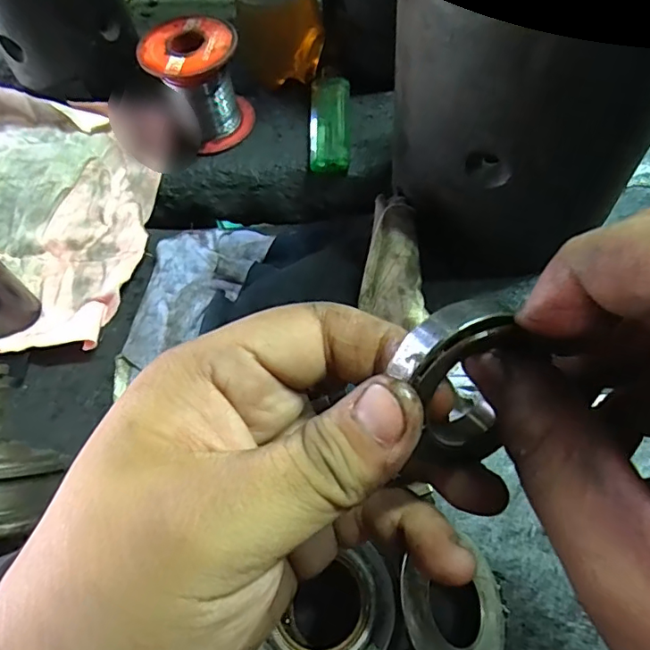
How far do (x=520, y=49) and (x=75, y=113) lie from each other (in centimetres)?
26.3

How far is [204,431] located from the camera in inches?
4.53

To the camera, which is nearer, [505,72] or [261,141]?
[505,72]

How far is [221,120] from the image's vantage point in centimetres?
31.7

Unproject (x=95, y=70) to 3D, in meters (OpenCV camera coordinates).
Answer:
(-0.134, -0.148, 0.307)

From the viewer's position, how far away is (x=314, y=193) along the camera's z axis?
31.2 cm

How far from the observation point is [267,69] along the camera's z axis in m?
0.322

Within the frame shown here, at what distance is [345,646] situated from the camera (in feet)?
0.541

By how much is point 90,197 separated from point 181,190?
0.051m

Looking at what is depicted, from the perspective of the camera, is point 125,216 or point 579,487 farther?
point 125,216

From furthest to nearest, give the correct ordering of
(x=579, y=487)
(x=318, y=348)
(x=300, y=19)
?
(x=300, y=19) > (x=318, y=348) > (x=579, y=487)

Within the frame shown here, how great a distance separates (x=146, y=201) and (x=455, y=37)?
20.6cm

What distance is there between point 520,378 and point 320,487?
48mm

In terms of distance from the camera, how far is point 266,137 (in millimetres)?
321

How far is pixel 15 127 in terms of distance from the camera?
328 millimetres

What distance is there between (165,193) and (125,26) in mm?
101

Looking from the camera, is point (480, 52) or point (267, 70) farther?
point (267, 70)

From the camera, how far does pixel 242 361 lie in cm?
12.2

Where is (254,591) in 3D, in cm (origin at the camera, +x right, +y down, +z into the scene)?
(-1.3, 5.1, 10.0)

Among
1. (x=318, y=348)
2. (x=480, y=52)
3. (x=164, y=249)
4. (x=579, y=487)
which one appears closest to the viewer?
(x=579, y=487)

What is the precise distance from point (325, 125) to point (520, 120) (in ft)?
0.491

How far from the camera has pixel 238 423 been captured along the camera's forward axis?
0.394 ft

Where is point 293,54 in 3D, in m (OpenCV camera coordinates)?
(-0.019, -0.161, 0.315)
